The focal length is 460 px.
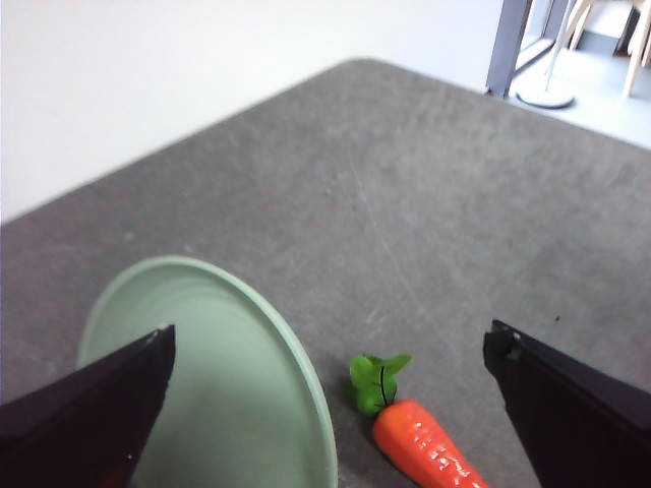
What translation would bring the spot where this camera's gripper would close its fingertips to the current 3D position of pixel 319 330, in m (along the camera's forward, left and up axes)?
(0.284, 0.012, -0.051)

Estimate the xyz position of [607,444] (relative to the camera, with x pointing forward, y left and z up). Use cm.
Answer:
(8.6, -5.1, -3.7)

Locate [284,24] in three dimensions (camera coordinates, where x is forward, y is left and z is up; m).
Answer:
(0.711, 0.075, 0.337)

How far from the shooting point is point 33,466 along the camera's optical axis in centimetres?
7.7

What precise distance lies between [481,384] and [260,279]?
0.225 metres

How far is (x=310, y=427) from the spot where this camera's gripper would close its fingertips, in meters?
0.131

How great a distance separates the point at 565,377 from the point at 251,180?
20.38 inches

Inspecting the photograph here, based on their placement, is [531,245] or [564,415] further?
[531,245]

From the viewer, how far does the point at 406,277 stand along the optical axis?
46.3 centimetres

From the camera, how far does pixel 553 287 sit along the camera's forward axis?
17.85 inches

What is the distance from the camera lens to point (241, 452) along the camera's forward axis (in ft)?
0.851

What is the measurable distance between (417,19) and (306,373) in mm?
939

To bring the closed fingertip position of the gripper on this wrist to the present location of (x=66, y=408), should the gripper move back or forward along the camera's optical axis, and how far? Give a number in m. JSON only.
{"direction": "back", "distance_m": 0.047}

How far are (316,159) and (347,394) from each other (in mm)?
339

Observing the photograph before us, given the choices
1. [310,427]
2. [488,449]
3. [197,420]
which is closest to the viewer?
[310,427]

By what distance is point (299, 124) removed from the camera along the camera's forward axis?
2.226ft

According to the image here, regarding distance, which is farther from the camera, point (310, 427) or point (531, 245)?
point (531, 245)

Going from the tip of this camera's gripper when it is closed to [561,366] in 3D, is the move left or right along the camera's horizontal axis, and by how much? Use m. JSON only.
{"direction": "right", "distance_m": 0.050}

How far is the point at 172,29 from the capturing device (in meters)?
0.578

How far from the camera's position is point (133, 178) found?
1.912 feet

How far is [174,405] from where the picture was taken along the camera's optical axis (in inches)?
11.02

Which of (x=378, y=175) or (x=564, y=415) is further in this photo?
(x=378, y=175)

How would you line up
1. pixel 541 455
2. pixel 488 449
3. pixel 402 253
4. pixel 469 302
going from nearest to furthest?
pixel 541 455 → pixel 488 449 → pixel 469 302 → pixel 402 253

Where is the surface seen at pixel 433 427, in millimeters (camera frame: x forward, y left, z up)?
(322, -70, -127)

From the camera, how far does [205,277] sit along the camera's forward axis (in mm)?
272

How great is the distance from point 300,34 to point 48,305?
1.785ft

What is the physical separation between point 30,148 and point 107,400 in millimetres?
525
